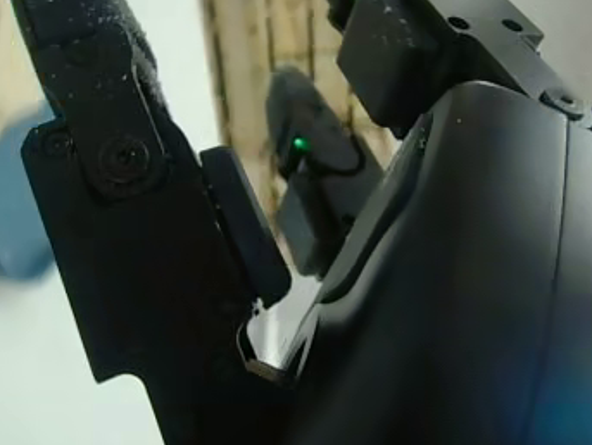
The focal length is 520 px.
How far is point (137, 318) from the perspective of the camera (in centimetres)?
6.9

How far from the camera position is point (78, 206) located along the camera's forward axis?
70 mm

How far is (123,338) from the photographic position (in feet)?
0.225

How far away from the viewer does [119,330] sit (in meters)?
0.069

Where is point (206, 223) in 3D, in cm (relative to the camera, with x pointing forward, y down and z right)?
(7.2, 0.0, -1.2)

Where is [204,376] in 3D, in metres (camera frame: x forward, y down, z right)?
(0.068, 0.020, -0.012)

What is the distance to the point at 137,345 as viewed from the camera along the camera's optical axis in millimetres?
68

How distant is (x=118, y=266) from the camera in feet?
0.228

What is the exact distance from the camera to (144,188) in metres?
0.071

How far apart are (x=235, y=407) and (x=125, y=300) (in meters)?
0.020

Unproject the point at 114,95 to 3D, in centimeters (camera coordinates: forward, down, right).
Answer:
(7.3, -1.8, -2.6)

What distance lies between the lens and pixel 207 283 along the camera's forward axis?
0.230 feet

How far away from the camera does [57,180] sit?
0.071m
